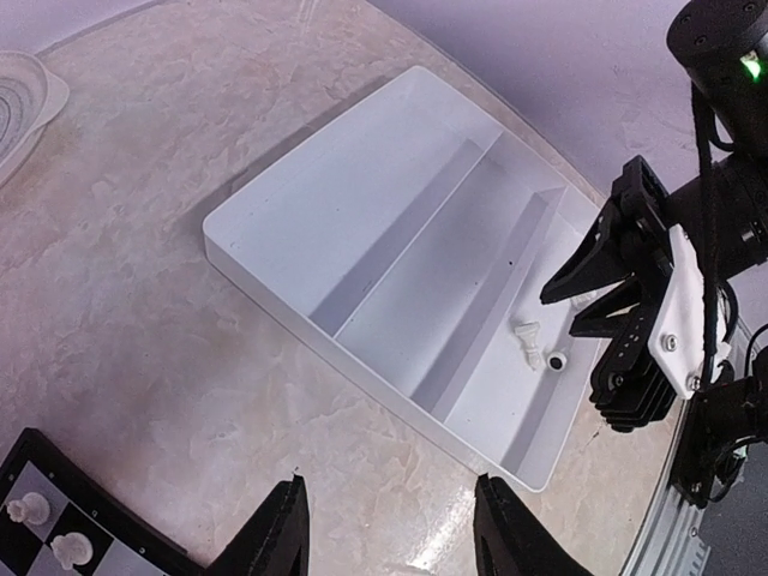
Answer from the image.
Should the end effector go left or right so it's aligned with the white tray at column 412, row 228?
right
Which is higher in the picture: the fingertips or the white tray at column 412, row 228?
the white tray at column 412, row 228
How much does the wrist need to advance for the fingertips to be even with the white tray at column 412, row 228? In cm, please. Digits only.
24.9
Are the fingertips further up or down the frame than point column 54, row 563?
up
